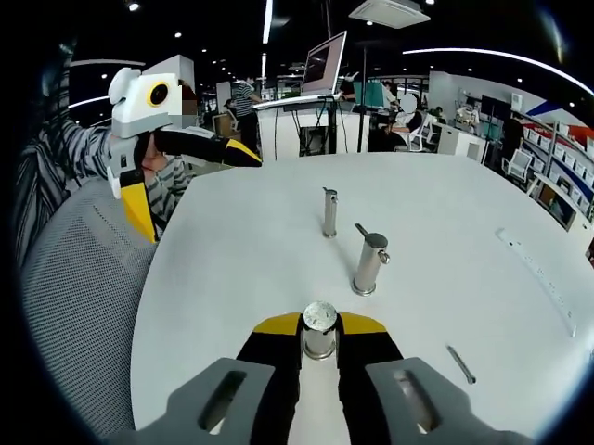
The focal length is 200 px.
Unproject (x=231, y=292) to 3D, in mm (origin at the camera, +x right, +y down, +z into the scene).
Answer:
(-80, 68, 184)

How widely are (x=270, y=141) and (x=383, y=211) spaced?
1905mm

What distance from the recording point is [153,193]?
19.25 inches

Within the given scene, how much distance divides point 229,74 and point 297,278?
17.699 feet

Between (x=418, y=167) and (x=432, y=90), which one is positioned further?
(x=432, y=90)

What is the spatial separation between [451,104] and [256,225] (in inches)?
228.15

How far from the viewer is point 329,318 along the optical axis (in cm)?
10.7

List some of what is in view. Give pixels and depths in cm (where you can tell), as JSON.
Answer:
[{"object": "grey mesh chair", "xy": [75, 297]}, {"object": "pin", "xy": [320, 328], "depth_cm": 10.3}]

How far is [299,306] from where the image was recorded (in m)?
0.174

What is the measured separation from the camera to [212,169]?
2706mm

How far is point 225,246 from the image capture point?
0.791 feet

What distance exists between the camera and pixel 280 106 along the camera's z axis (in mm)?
482

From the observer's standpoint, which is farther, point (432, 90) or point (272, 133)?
point (432, 90)

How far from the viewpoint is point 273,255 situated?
0.748ft

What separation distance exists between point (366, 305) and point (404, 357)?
0.064 m

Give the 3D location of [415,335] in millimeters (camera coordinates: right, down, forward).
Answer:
(96, 98, 140)

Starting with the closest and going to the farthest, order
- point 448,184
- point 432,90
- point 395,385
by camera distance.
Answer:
point 395,385, point 448,184, point 432,90

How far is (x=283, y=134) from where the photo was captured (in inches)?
73.72
